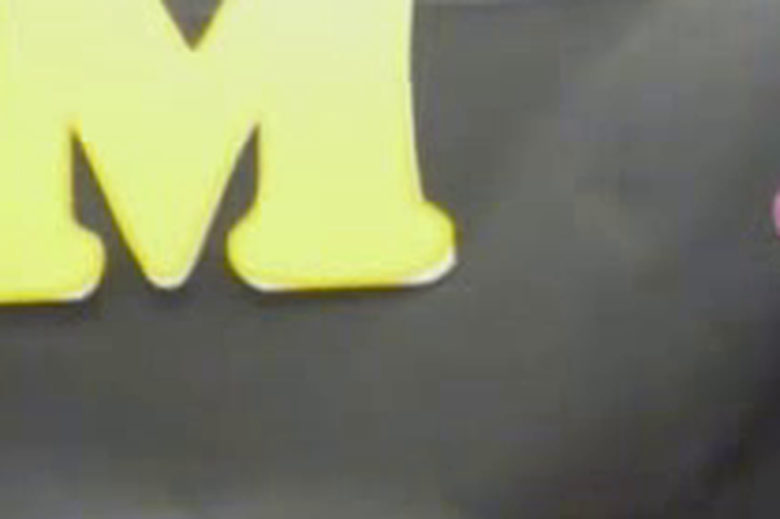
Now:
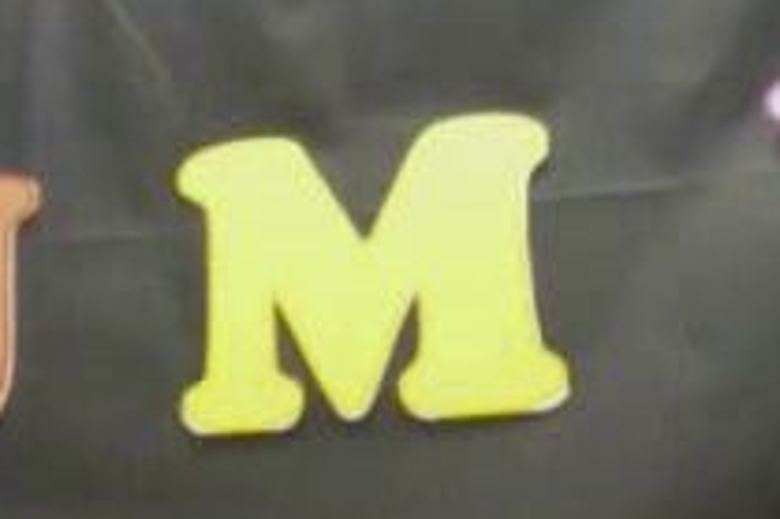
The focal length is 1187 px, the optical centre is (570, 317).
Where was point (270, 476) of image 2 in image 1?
[66, 361]
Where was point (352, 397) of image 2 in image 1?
[169, 257]
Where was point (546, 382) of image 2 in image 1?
[426, 245]
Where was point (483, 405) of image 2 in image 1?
[341, 273]
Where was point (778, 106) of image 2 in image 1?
out of view
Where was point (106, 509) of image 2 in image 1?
out of view
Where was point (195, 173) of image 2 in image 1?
out of view
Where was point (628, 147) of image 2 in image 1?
out of view
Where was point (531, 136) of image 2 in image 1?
out of view
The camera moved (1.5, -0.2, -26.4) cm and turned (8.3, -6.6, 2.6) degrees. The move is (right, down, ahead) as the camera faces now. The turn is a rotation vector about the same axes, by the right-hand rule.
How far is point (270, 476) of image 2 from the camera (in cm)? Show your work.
Match in image 1: (66, 361)
Lens distortion: too large to triangulate
Depth ≈ 105.4 cm
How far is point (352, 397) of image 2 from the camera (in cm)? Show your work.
Match in image 1: (169, 257)
Lens distortion: too large to triangulate
Depth ≈ 106.9 cm
